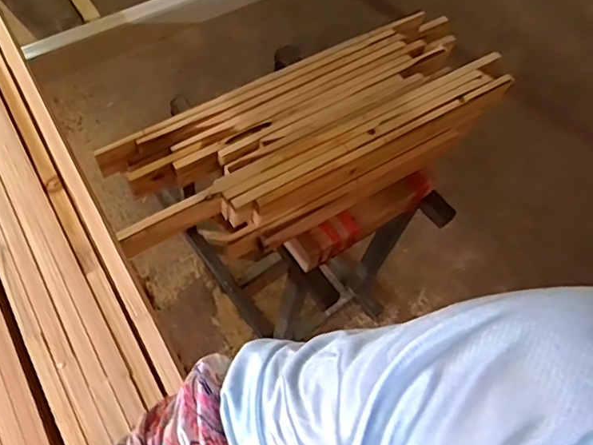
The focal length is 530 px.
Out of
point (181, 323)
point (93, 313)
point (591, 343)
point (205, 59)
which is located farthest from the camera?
point (205, 59)

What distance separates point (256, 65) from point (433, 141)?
961 millimetres

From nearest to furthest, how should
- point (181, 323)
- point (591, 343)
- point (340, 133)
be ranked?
point (591, 343)
point (340, 133)
point (181, 323)

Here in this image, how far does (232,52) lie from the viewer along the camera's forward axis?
1.66 m

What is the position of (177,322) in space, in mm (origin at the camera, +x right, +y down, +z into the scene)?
(-309, 256, 1366)

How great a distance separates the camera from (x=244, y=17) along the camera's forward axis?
1821 mm

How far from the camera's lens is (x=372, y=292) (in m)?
1.41

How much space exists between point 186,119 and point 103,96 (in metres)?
0.93

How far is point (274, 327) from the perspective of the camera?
1410 mm

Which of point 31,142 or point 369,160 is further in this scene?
point 369,160

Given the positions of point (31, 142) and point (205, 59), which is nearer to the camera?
point (31, 142)

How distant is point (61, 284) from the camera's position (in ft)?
1.42

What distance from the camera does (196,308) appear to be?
1.38 metres

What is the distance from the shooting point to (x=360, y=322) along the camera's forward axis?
1418mm

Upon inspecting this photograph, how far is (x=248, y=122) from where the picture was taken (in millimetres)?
840

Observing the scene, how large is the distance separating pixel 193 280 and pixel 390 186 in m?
0.71

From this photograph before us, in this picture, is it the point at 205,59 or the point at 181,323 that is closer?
the point at 181,323

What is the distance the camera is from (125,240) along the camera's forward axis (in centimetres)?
67.1

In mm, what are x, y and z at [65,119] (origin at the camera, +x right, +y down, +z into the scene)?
(-719, -321, 1564)

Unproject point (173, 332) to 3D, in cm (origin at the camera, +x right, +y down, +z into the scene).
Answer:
(-31.7, 28.1, 135.7)

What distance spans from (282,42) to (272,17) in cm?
9.7

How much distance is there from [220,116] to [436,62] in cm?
42.0
